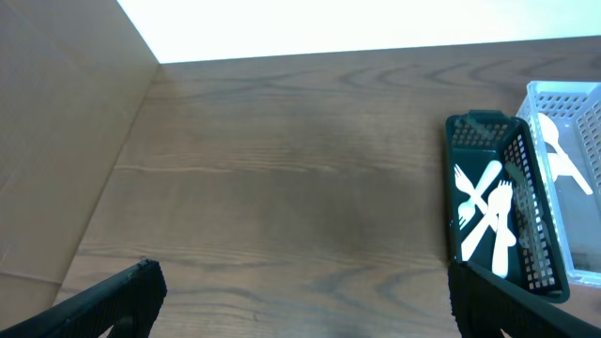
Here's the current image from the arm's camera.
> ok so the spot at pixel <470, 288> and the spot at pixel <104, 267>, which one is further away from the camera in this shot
the spot at pixel <104, 267>
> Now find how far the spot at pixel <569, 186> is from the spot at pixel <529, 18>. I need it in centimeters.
38.9 centimeters
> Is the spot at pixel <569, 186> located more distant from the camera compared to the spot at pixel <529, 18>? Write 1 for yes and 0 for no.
0
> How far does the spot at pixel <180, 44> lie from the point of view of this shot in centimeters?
80.3 centimeters
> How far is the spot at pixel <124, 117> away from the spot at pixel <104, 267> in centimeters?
35.4 centimeters
